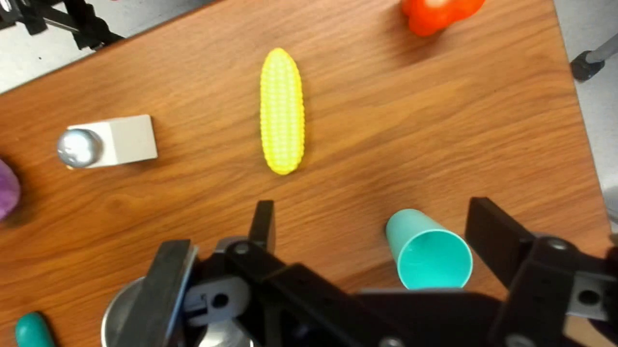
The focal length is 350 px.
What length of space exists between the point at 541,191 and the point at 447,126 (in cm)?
9.7

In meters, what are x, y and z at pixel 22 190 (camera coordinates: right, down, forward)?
(-0.251, 0.014, 0.310)

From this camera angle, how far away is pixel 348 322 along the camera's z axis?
2.96 inches

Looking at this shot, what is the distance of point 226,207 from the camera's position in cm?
30.8

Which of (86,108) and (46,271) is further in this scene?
(46,271)

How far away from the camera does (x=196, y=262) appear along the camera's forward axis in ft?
0.360

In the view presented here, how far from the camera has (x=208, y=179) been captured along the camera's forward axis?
0.304 metres

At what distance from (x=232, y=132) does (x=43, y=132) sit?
0.528 ft

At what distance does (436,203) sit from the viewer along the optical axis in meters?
0.303

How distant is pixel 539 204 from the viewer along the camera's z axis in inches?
11.79

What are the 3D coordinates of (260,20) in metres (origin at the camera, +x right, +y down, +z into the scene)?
(-0.038, -0.122, 0.280)

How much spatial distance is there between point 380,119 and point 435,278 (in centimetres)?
13.1

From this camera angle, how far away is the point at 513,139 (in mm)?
290

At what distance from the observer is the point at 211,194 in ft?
1.006

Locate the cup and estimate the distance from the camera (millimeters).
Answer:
[411,235], 246 millimeters

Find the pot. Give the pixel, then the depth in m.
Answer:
(116,308), 0.272 m

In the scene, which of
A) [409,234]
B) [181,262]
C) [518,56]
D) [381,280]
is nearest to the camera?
[181,262]

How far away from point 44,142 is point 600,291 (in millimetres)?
375

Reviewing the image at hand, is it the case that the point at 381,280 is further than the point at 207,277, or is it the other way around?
the point at 381,280
